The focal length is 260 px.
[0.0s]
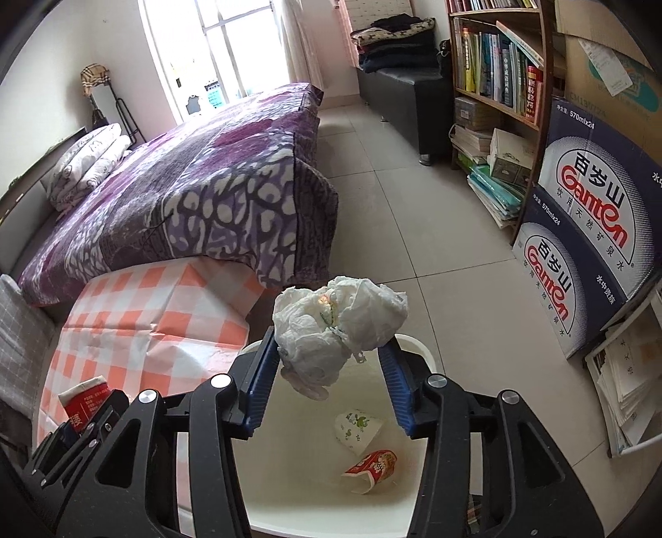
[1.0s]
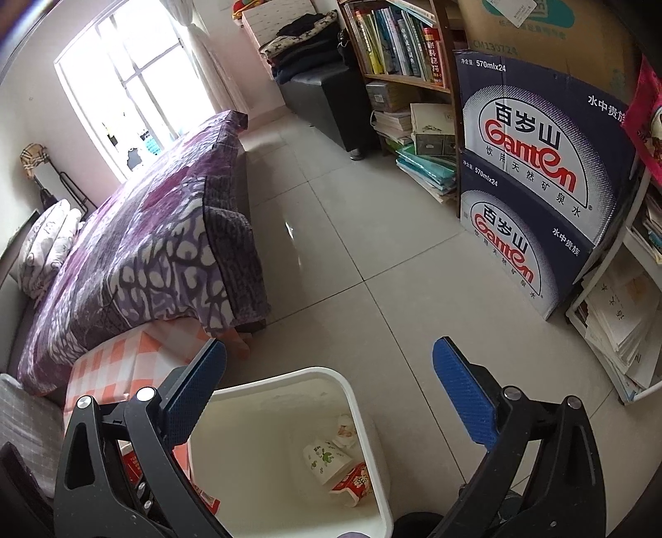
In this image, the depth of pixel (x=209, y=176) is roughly 0.544 m.
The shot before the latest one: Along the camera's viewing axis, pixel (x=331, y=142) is 1.335 m out.
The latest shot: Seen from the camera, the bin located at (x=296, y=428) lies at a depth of 0.394 m.
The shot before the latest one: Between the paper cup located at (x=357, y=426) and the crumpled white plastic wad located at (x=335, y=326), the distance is 0.379 m.
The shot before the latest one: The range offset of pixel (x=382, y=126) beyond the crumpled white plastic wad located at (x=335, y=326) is 1.330 m.
